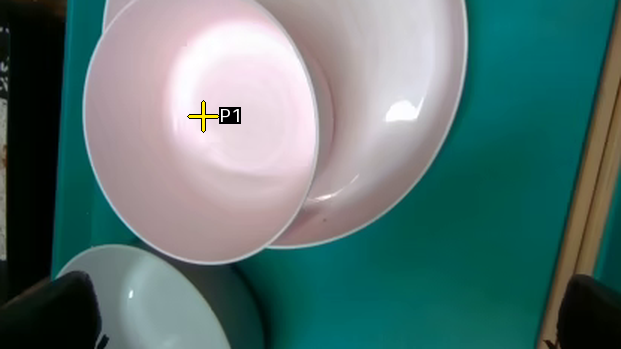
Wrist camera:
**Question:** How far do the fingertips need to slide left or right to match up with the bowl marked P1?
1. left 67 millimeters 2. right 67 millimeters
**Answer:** 1

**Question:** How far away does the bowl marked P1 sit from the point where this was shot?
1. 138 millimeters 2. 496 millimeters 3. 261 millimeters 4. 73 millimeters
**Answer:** 3

